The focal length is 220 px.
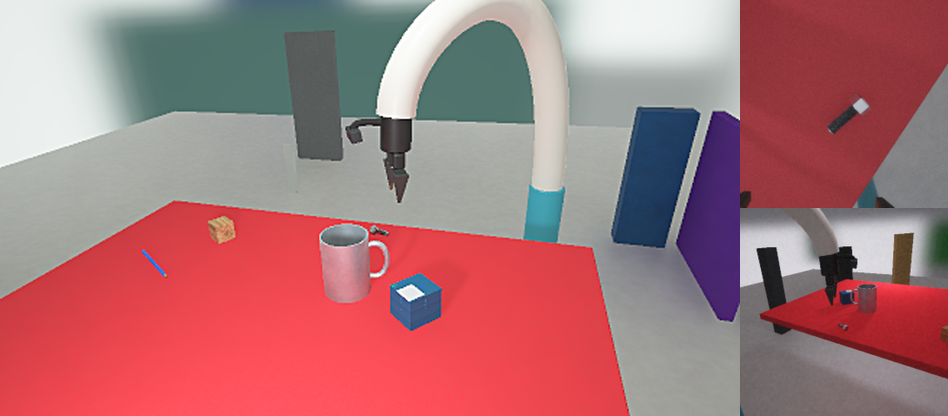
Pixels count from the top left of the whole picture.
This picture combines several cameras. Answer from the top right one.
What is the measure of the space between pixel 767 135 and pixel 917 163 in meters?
0.993

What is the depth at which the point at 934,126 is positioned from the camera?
1.070m

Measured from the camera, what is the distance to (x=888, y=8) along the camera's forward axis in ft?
0.715

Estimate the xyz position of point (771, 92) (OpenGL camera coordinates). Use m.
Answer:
(-0.074, 0.012, -0.228)

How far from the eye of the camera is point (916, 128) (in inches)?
42.12

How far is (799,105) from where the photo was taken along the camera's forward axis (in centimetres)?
23.1

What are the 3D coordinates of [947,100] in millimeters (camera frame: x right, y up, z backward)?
(464, 14, -1053)

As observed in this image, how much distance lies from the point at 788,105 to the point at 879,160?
0.112m

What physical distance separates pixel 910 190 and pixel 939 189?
0.134 metres

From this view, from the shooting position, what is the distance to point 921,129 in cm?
107.1

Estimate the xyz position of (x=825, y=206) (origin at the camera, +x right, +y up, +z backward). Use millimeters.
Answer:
(-21, -113, -249)

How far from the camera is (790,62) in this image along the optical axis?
22.4 cm

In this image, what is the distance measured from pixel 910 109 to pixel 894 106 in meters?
0.016

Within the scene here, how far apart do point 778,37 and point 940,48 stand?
159mm

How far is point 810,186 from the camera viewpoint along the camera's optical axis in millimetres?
245

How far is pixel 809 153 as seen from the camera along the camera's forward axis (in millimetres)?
239

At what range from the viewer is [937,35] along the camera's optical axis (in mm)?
223
